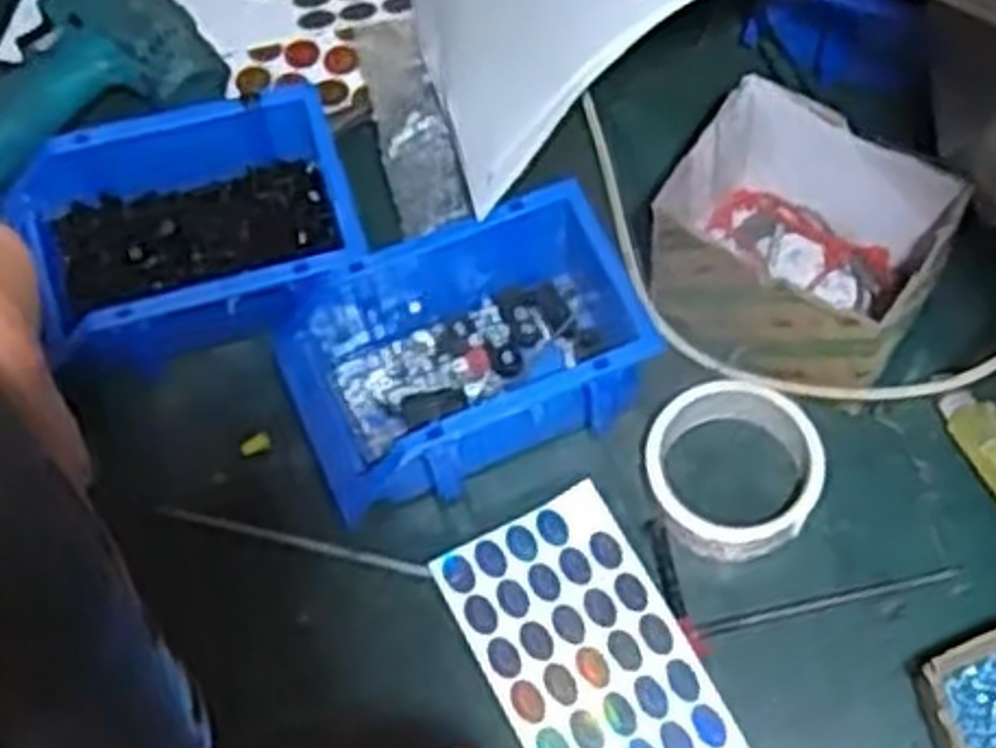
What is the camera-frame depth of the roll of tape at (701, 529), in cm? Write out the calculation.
Opposite edges: (642, 469), (828, 469)
Physical span across the line of sight ≈ 9.8 cm
Span in pixels = 828 − 642 = 186 px
Focal length ≈ 1380 px
Depth = focal length × physical span / span in pixels = 1380 × 9.8 / 186 = 72.7 cm
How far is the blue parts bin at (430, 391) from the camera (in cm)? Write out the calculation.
Opposite edges: (307, 438), (632, 289)
Physical span across the line of sight ≈ 19.0 cm
Span in pixels = √((632 − 307)² + (438 − 289)²) = 358 px
Depth = focal length × physical span / span in pixels = 1380 × 19.0 / 358 = 73.2 cm
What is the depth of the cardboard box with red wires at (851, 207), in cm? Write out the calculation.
Opposite edges: (669, 175), (918, 310)
Physical span across the line of sight ≈ 15.6 cm
Span in pixels = √((918 − 669)² + (310 − 175)²) = 283 px
Depth = focal length × physical span / span in pixels = 1380 × 15.6 / 283 = 76.1 cm
